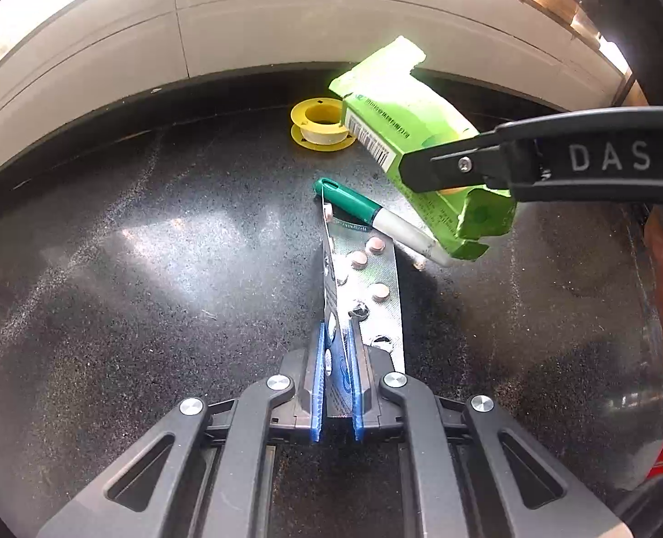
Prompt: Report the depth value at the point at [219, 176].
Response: That's 19 cm.

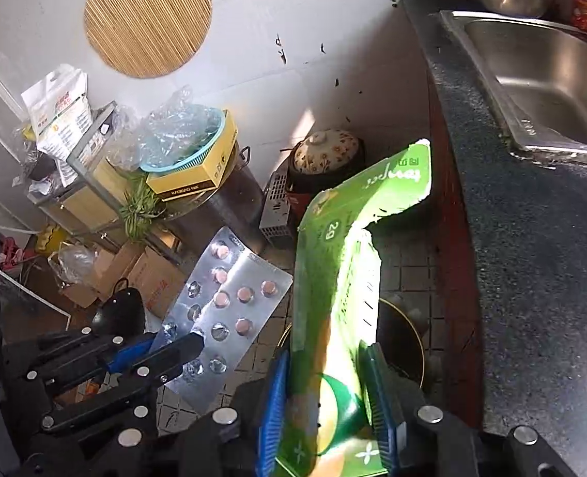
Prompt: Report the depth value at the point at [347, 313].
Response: That's 10 cm.

